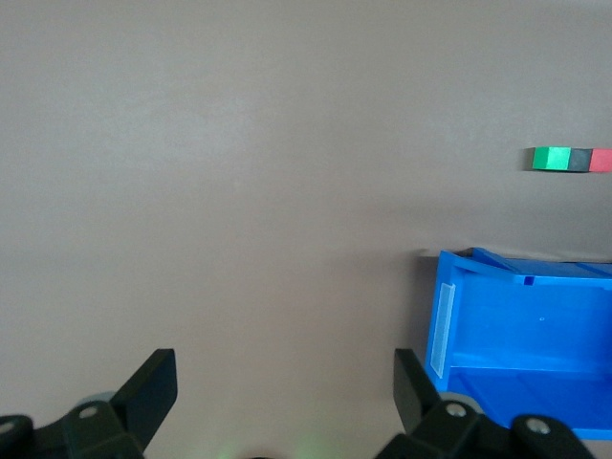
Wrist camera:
Point to the bin.

(522, 349)

Estimate the camera's range to pixel (147, 217). Roughly is fine. Say it as you would aloud.

sixty-two centimetres

What's the distance from my viewpoint to pixel (135, 62)? Roughly is fine. Say it as you would aloud.

fifty-seven centimetres

Estimate the distance between the camera and the green cube. Roughly is fine. Say it as you would aloud.

fifty-seven centimetres

